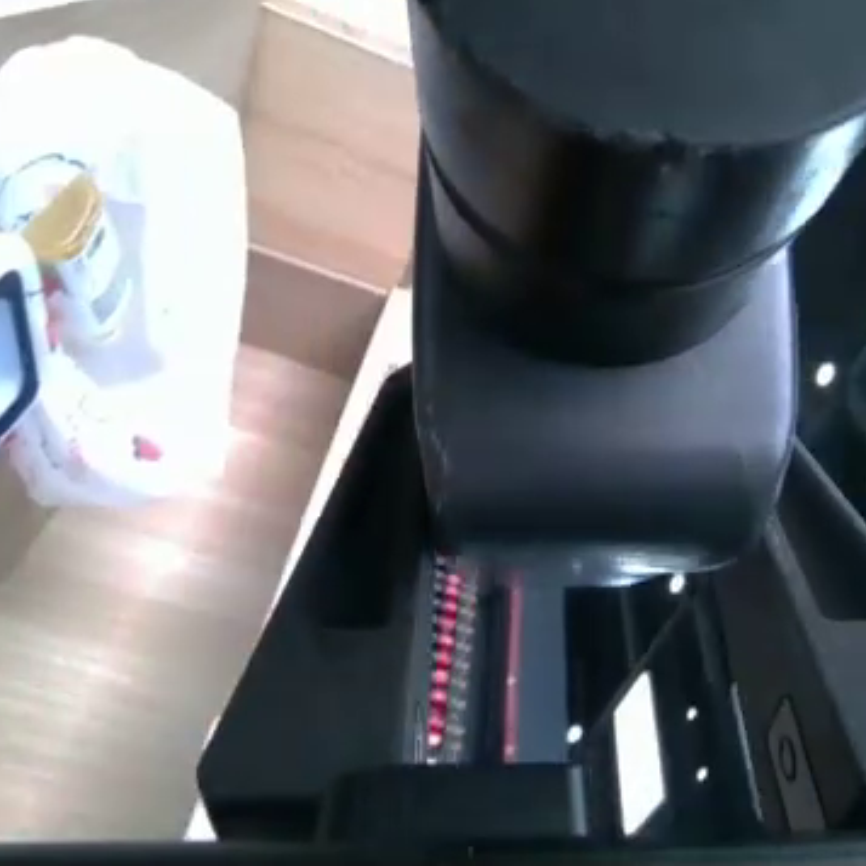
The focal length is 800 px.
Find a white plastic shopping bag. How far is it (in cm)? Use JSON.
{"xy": [88, 112], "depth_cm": 43.9}
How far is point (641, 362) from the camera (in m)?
0.079
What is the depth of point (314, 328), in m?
1.074
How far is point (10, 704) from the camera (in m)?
0.615
